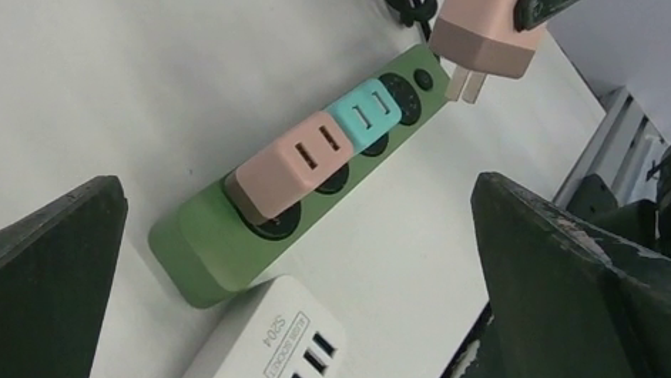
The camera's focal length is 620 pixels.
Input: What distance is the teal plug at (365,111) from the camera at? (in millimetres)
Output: roughly 289 millimetres
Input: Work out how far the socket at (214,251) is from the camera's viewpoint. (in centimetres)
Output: roughly 26.4 centimetres
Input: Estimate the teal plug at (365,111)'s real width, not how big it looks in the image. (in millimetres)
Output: roughly 25 millimetres
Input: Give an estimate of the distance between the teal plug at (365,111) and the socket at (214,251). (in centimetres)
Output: roughly 9.3 centimetres
